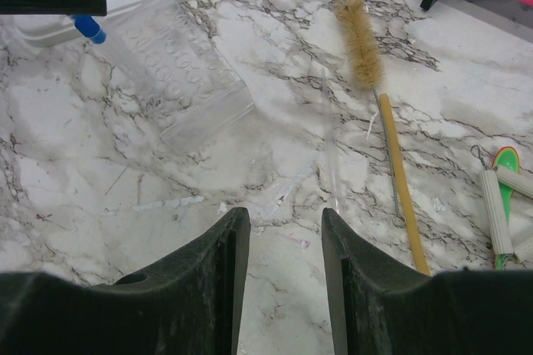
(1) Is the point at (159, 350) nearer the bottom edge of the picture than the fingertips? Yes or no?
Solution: yes
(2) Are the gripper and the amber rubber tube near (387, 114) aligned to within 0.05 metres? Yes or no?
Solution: no
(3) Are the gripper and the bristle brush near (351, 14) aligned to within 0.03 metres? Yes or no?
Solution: no
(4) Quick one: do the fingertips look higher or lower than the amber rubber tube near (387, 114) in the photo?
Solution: lower
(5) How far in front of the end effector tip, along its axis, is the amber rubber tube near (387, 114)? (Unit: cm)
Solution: 12.3
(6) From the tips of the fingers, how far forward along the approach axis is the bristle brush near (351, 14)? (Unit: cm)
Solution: 20.7
